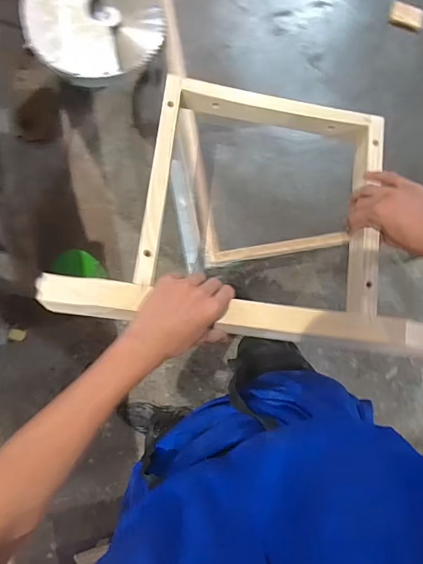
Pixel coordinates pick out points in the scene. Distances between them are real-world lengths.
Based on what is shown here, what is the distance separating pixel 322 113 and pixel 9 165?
972 mm

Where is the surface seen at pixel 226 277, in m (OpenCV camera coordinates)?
(0.054, -0.013, 1.434)

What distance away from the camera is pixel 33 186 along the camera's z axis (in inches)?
61.46

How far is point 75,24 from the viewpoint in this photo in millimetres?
740

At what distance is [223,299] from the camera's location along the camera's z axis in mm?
451

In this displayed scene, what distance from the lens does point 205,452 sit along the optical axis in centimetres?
39.4

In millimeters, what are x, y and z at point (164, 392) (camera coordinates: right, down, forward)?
(-161, 385, 1398)

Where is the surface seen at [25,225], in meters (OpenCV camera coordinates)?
(-0.514, -0.156, 1.146)

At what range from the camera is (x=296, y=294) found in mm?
1469

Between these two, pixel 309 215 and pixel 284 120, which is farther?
pixel 309 215

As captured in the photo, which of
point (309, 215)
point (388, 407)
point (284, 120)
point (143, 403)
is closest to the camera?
point (284, 120)

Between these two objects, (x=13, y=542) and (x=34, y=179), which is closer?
(x=13, y=542)

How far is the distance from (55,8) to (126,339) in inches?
26.75

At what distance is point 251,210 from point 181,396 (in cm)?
86.0

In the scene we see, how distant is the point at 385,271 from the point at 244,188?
985 millimetres

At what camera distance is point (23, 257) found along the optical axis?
1.145 m

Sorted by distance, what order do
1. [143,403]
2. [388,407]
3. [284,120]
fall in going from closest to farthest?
[284,120]
[143,403]
[388,407]

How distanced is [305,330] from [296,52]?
60.3cm

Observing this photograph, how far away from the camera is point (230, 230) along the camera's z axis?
2.477 feet

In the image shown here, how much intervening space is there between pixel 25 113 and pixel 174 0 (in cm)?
85.3

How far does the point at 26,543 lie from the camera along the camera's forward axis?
1.282m

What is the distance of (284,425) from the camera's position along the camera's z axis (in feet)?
1.300

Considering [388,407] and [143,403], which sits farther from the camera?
[388,407]
